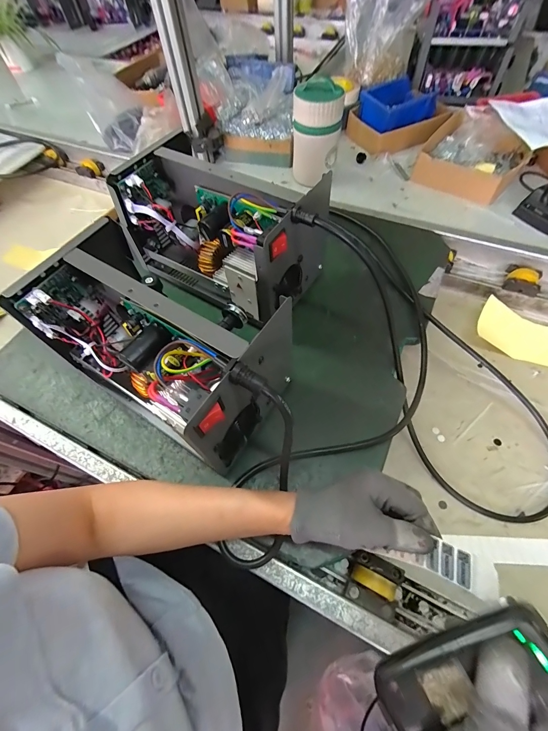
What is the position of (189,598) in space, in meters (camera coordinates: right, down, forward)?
(-0.096, 0.263, 0.352)

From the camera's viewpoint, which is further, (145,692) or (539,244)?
(539,244)

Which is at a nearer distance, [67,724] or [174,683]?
[67,724]

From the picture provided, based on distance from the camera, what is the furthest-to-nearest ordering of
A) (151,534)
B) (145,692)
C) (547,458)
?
(547,458)
(151,534)
(145,692)

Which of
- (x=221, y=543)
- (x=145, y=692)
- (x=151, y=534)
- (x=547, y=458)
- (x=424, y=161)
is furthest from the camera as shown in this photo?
(x=424, y=161)

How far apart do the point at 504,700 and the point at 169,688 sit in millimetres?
213

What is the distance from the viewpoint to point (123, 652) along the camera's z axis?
0.220 metres

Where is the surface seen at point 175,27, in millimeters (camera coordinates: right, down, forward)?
(-164, -561, 516)

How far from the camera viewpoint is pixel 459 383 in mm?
522

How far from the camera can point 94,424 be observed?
1.393 ft

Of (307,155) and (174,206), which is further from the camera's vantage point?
(307,155)

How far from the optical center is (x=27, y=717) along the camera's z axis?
0.537 ft

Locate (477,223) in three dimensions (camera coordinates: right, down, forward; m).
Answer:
(0.403, -0.280, 0.615)

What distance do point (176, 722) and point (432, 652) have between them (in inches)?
7.05

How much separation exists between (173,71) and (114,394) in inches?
23.63

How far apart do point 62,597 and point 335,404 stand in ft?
1.060

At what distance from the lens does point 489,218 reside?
61.3cm

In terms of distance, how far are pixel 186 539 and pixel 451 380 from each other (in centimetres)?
46.6

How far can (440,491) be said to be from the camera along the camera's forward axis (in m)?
0.439

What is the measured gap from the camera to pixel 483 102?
72.7cm

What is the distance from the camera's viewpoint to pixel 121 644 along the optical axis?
0.223 metres

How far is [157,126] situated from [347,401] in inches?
28.91

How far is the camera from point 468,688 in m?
0.190
